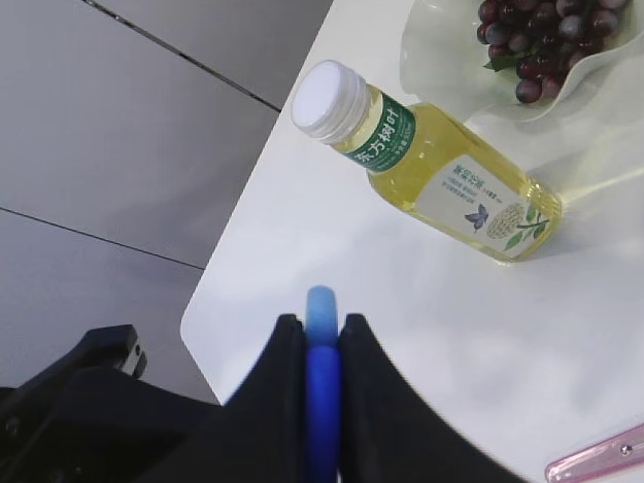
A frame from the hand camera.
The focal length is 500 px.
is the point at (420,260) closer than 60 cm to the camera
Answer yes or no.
yes
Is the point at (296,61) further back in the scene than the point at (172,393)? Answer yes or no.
yes
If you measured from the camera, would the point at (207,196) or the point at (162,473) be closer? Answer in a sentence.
Between the point at (162,473) and the point at (207,196), the nearer to the camera turns out to be the point at (162,473).
